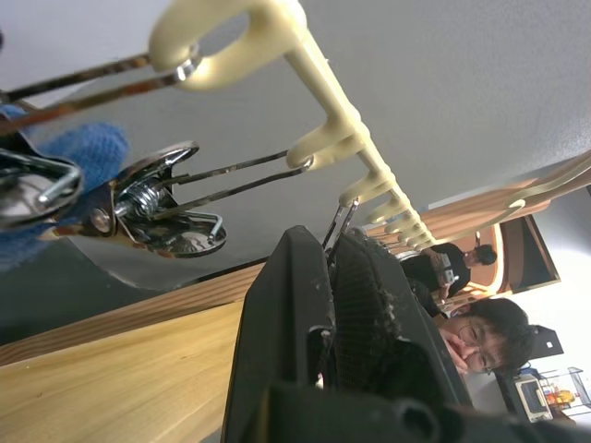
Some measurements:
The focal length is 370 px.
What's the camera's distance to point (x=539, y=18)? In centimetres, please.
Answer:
It's roughly 38.7 cm from the lens.
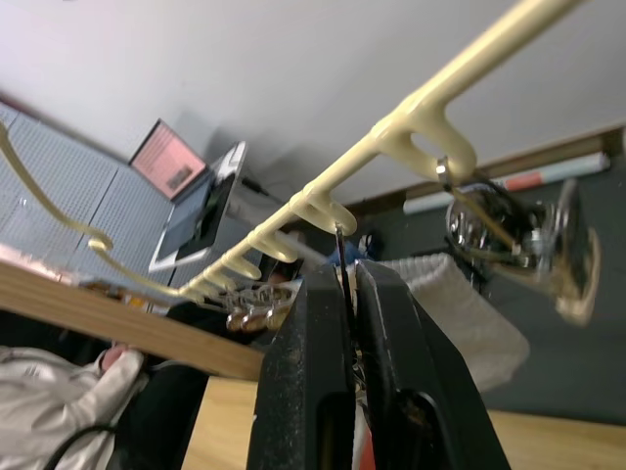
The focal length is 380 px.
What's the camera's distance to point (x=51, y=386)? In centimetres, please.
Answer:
It's roughly 99.3 cm from the lens.
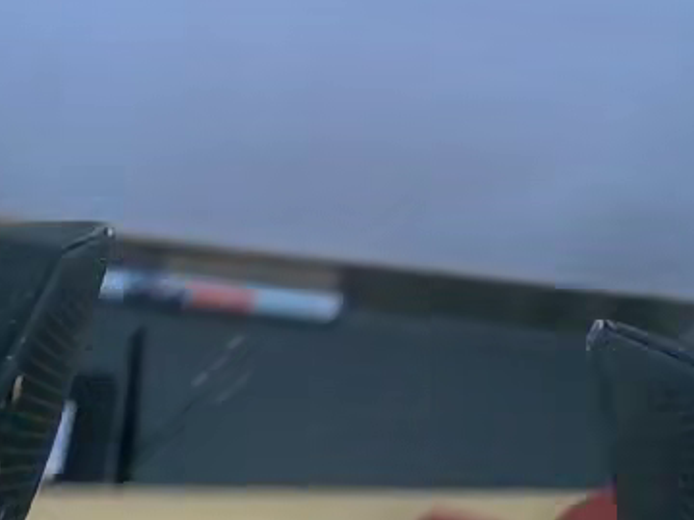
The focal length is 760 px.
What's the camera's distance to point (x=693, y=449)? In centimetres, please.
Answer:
It's roughly 8.1 cm from the lens.
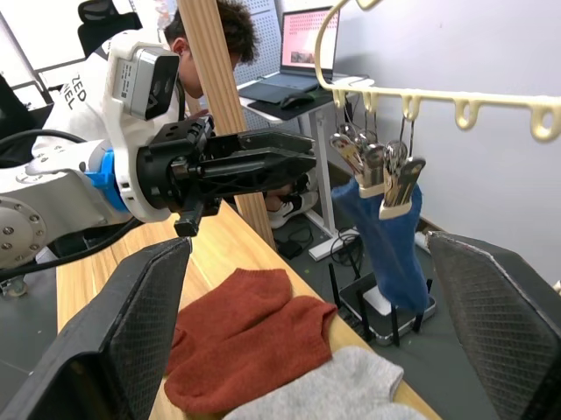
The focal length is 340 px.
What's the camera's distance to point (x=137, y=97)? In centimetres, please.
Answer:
It's roughly 20.1 cm from the lens.
